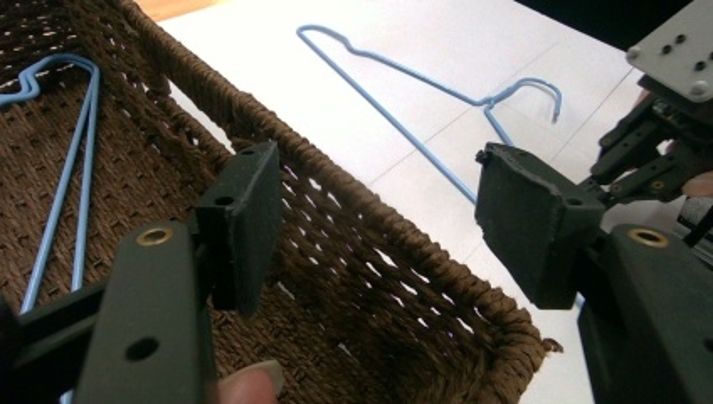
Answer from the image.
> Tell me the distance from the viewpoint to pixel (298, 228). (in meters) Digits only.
0.174
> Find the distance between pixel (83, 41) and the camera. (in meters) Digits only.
0.287
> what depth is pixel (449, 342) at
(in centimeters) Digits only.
13.1
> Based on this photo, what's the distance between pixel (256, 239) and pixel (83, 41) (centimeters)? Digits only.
30.9
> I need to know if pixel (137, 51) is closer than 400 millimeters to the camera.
Yes.
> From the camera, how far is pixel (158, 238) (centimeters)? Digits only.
7.7
